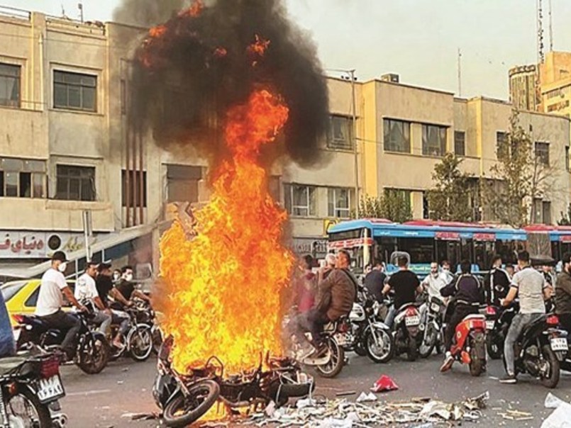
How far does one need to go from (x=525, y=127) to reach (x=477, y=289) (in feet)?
115

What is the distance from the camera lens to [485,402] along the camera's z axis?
9519 mm

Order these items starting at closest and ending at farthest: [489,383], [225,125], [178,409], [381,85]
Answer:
[178,409]
[225,125]
[489,383]
[381,85]

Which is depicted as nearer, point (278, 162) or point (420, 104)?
point (278, 162)

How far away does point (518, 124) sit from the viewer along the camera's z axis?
43.8 metres

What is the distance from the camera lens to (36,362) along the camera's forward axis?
20.1ft

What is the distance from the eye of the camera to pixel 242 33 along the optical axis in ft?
32.3

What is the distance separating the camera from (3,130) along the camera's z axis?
28.3m

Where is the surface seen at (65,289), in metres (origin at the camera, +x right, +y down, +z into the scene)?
(-3.15, 1.08, 11.56)

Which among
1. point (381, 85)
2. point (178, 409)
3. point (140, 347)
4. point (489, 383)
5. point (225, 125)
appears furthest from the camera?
point (381, 85)

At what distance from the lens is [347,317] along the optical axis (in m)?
11.8

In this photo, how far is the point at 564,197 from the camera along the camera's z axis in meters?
47.8

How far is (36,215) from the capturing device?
2887 cm

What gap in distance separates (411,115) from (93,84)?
16664 mm

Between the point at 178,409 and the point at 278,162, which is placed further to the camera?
the point at 278,162

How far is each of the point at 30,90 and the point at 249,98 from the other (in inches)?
863

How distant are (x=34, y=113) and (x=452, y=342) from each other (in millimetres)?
20720

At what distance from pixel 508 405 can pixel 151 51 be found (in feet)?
19.8

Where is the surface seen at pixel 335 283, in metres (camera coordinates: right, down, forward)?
(0.71, 0.98, 11.69)

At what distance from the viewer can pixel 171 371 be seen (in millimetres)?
8092

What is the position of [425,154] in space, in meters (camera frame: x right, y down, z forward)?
(7.05, -3.02, 41.73)

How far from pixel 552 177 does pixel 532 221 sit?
13.9 ft

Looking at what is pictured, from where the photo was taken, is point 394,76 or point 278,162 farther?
point 394,76
